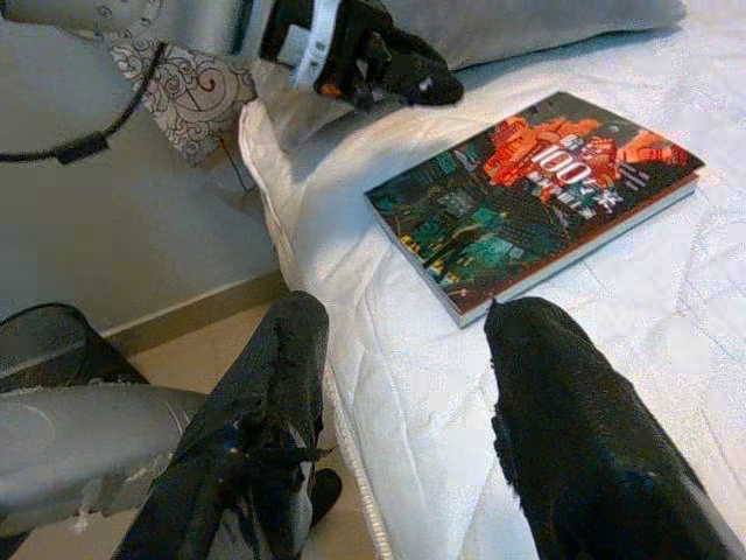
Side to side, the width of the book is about 20 cm.
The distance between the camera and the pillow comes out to 41 cm.
